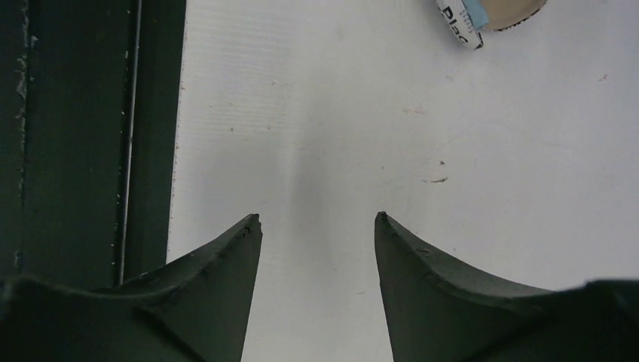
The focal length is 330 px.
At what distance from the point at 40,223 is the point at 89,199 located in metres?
0.036

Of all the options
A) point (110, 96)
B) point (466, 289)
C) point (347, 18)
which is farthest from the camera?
point (347, 18)

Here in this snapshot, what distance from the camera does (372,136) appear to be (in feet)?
0.928

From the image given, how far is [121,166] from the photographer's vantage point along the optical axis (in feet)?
0.797

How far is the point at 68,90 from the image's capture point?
22.9 cm

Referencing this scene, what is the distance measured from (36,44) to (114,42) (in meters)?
0.048

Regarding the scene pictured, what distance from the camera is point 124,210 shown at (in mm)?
246

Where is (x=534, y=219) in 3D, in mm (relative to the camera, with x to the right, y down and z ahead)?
(220, 36, 331)

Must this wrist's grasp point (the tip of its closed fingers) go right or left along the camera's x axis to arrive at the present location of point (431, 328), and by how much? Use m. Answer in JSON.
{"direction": "right", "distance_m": 0.027}

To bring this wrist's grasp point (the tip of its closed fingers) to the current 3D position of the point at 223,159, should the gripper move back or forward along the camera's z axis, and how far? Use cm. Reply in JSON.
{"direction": "forward", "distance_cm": 10.7}

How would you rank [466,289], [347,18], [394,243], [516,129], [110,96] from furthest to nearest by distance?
[516,129] > [347,18] > [110,96] > [394,243] > [466,289]

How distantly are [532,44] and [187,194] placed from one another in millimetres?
343

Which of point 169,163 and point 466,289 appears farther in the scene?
point 169,163

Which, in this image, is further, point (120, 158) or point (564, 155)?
point (564, 155)

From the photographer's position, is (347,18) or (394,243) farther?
(347,18)

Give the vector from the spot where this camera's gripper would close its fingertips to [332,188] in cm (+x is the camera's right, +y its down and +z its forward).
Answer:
(1.2, -1.4, 13.0)

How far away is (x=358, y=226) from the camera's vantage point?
289 mm

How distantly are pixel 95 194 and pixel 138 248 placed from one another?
0.051 meters

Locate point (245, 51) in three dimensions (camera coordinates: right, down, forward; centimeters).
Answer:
(-5.8, -10.3, 25.2)

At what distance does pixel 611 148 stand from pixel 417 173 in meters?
0.230

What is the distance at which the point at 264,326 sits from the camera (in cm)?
27.9

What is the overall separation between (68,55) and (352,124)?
214mm

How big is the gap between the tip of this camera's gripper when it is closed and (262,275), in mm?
146

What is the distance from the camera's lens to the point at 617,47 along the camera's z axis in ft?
1.091

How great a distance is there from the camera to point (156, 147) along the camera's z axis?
247mm

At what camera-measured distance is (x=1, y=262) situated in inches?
9.06

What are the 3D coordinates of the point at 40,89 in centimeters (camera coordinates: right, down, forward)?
(-19.5, -6.6, 22.5)
